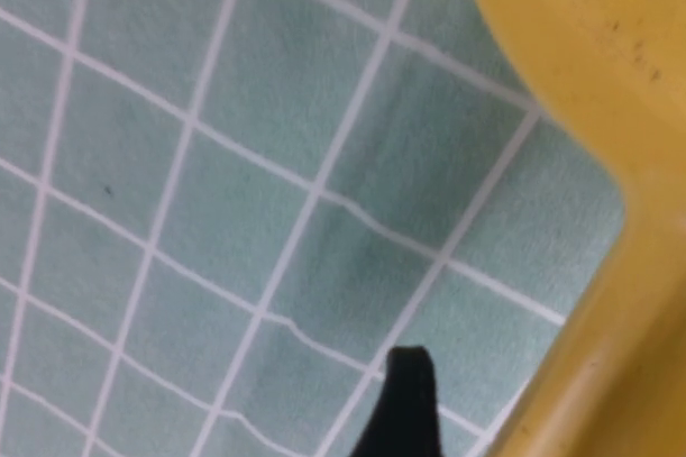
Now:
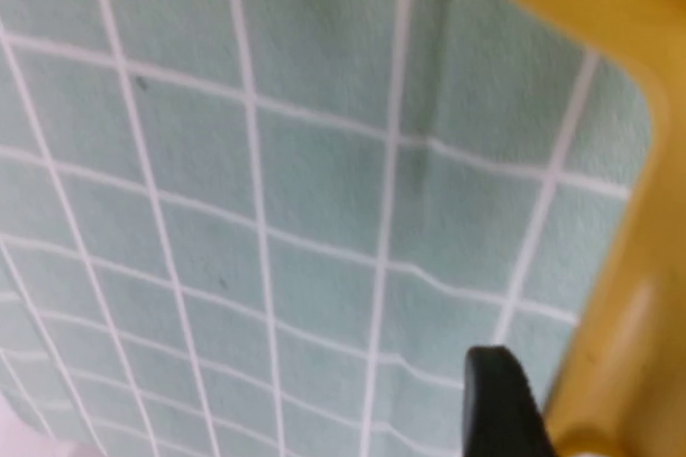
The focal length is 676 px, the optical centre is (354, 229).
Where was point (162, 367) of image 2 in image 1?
out of view
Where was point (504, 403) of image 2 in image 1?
on the gripper
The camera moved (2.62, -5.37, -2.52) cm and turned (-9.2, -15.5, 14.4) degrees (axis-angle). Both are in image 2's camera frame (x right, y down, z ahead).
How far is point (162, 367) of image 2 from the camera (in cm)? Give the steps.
In image 1: out of view, so can't triangulate
Depth by eye ≈ 31.8 cm
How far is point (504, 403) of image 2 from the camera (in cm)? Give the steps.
In image 1: it moves with the camera, so can't triangulate
Depth by eye ≈ 9.1 cm
